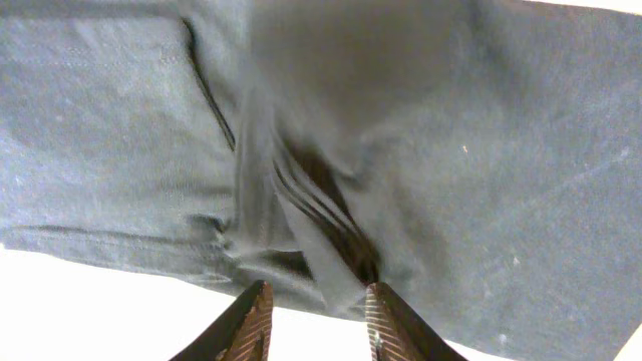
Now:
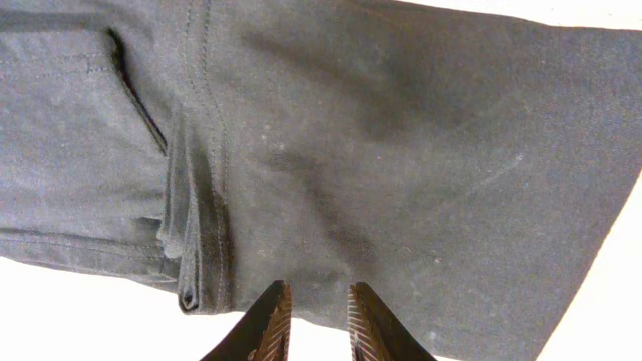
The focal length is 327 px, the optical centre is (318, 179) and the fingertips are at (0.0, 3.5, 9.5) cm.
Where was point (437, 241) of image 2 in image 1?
[518, 239]
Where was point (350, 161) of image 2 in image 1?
[432, 154]
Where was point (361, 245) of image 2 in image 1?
[435, 243]
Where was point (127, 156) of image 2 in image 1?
[192, 151]
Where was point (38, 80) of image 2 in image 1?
[106, 69]
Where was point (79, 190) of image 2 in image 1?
[136, 185]
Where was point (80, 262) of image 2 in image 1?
[129, 261]
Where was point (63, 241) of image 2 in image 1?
[110, 240]
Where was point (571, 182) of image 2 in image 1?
out of view
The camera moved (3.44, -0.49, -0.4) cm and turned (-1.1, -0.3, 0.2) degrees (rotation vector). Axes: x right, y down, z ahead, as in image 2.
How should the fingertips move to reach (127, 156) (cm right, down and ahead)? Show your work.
Match in image 1: (192, 151)
Lens distortion: small
Without the rotation = (192, 151) rotated by (1.1, 0.3, -0.2) degrees = (194, 145)
Shift in x = 194 - 127 = 67 px
Pixels from centre = 194 - 318 = -124 px
Depth = (focal length * move right - pixels from centre * move ahead) / shift = (327 * 3.44 - (-124) * (-0.4)) / 67 = (1124.88 - 49.6) / 67 = 1075.28 / 67 = 16.0 cm
Right of the camera = (x - centre x) * depth / focal length = (127 - 318) * 16.0 / 327 = -9.3 cm
Down from the camera = (y - centre y) * depth / focal length = (156 - 179) * 16.0 / 327 = -1.1 cm
Offset = (right, down, depth) - fingertips = (-9.3, -1.1, 16.0) - (0.0, 3.5, 9.5) = (-9.3, -4.6, 6.5) cm
Between the fingers? no
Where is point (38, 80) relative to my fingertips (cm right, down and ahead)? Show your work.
Match in image 1: (106, 69)
Lens distortion: small
Without the rotation = (106, 69) rotated by (1.1, 0.3, -0.2) degrees = (107, 63)
Shift in x = 107 - 38 = 69 px
Pixels from centre = 107 - 318 = -211 px
Depth = (focal length * move right - pixels from centre * move ahead) / shift = (327 * 3.44 - (-211) * (-0.4)) / 69 = (1124.88 - 84.4) / 69 = 1040.48 / 69 = 15.1 cm
Right of the camera ~ -13.1 cm
Down from the camera ~ -4.6 cm
Offset = (right, down, depth) - fingertips = (-13.1, -4.6, 15.1) - (0.0, 3.5, 9.5) = (-13.1, -8.1, 5.6) cm
Between the fingers? no
